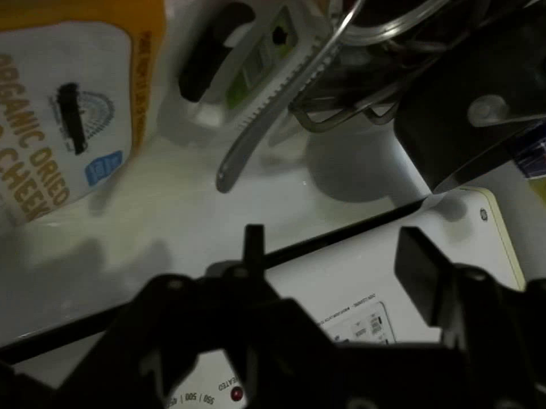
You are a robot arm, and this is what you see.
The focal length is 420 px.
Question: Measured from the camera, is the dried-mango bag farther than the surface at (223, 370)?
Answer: No

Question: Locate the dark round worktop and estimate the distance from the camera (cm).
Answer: No dark round worktop in this image

